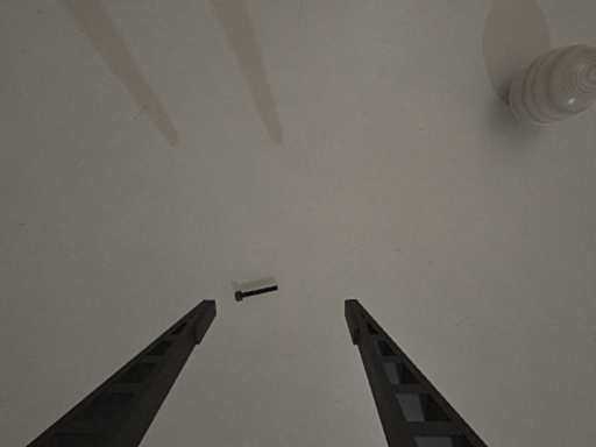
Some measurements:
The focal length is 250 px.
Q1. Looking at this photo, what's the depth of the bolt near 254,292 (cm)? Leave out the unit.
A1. 18.2

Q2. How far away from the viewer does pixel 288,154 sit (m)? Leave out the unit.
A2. 0.168

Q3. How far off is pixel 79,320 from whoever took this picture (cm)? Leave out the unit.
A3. 19.3

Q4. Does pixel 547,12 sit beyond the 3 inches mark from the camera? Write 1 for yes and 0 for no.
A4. 1

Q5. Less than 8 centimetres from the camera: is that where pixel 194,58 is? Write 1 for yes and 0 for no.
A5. 0

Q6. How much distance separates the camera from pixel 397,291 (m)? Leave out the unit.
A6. 0.188

